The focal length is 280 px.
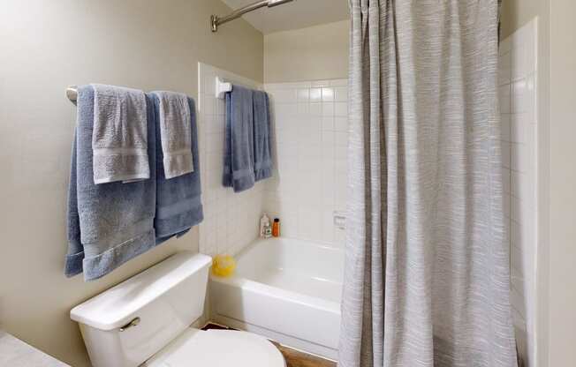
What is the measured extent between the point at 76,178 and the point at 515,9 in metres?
1.70

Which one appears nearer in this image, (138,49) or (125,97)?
(125,97)

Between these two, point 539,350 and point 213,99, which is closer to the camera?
point 539,350

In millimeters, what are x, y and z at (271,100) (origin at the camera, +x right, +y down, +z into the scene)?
(-143, -728, 2420)

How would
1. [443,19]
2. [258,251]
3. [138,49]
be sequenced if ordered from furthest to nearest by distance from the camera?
[258,251] → [138,49] → [443,19]

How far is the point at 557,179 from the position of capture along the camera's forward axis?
2.65 ft

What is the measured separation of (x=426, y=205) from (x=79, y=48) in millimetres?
1450

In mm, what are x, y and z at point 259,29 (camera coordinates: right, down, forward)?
(-237, -1274, 2293)

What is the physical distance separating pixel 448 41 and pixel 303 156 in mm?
1443

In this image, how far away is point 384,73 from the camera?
3.46 feet

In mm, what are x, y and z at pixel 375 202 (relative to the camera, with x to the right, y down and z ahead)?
(336, 73, 1061)

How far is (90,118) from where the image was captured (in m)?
0.99

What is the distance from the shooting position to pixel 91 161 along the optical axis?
99cm

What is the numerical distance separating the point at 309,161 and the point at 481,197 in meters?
1.43

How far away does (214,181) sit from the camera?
184 cm

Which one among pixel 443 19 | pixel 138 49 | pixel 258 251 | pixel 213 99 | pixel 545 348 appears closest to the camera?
pixel 545 348

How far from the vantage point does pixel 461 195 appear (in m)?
1.06

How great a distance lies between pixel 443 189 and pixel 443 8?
0.67 meters

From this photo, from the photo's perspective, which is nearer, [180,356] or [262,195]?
[180,356]

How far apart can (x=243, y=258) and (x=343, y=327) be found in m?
1.18

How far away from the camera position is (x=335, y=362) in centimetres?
155

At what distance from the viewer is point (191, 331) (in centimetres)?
135

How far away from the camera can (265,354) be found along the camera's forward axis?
3.91 feet
